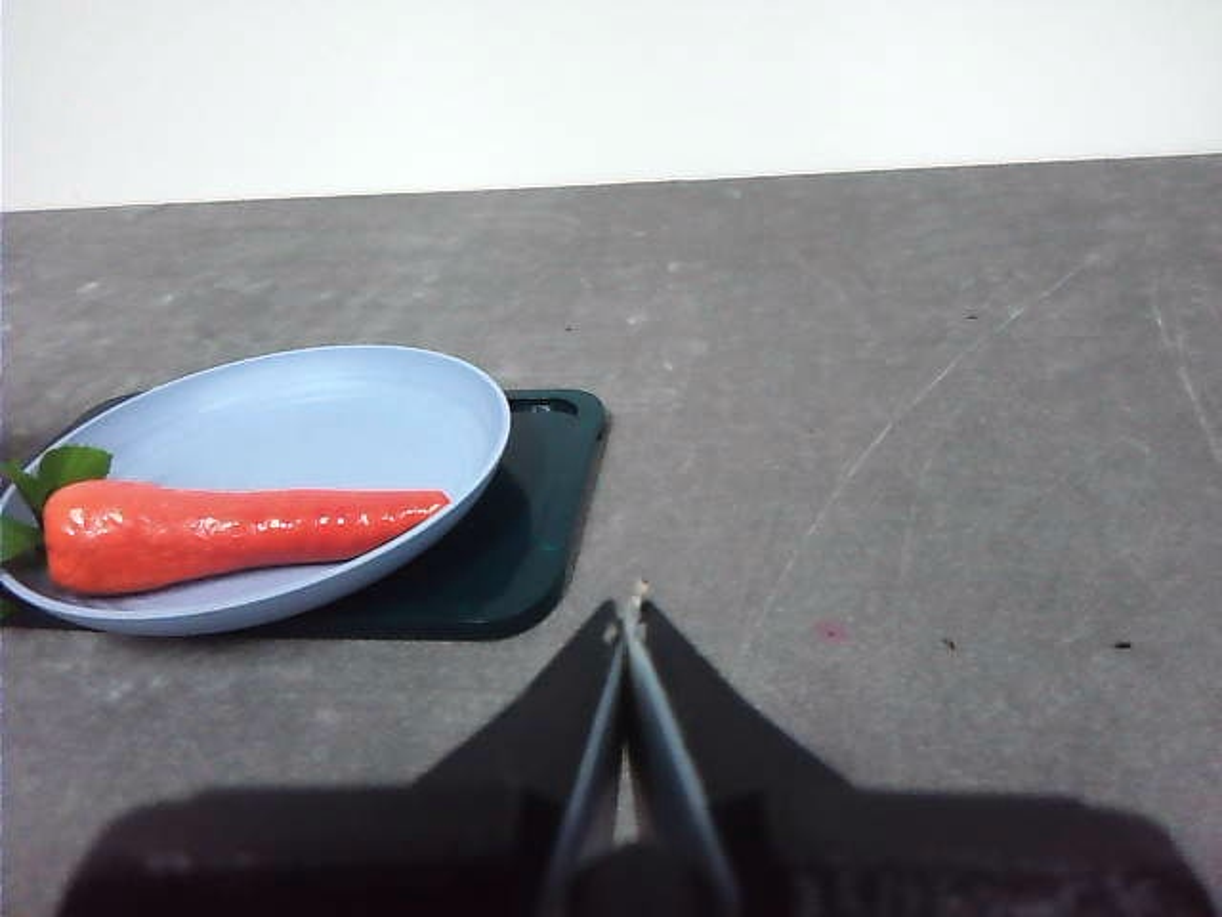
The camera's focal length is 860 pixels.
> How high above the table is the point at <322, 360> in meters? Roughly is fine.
0.03 m.
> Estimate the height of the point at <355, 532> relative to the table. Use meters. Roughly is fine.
0.03 m.
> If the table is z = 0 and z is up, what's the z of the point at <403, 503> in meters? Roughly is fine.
0.03 m.
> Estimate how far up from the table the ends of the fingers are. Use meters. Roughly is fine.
0.12 m.
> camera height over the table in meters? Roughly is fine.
0.21 m.
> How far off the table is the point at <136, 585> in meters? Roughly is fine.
0.02 m.
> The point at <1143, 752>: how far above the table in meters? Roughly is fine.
0.00 m.
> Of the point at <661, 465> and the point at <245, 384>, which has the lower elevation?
The point at <661, 465>.
